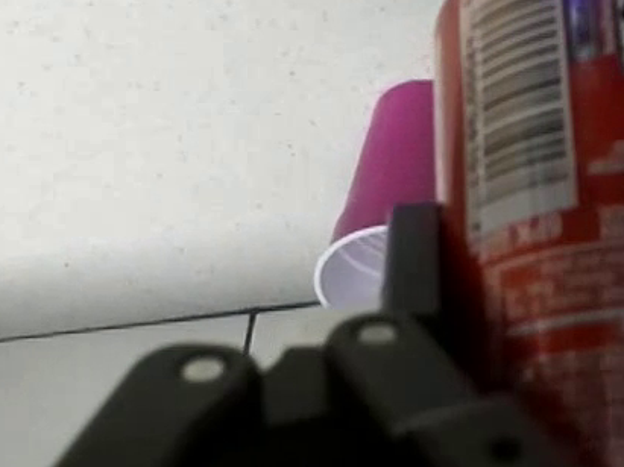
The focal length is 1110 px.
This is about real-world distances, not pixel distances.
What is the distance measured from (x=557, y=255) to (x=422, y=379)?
0.03m

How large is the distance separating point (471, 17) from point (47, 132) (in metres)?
0.54

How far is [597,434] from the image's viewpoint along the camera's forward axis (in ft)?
0.40

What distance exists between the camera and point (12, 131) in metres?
0.67

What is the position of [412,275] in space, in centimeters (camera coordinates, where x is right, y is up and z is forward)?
(1.3, -0.5, 14.2)

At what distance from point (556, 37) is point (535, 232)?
0.03 m

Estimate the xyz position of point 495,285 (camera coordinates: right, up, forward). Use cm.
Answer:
(2.3, -0.7, 13.9)

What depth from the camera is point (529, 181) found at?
13.9 cm

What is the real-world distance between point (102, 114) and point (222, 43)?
0.10 metres

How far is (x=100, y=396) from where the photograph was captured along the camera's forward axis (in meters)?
0.78

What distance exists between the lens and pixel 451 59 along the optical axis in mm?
160

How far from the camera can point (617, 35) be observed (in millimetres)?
141

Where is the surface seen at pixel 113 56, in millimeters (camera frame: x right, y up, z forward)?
(-107, 97, 611)

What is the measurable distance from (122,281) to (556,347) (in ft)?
2.17

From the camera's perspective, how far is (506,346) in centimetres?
13.4

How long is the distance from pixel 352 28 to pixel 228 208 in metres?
0.17

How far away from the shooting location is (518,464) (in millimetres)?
93

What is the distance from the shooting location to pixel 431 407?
0.11 metres
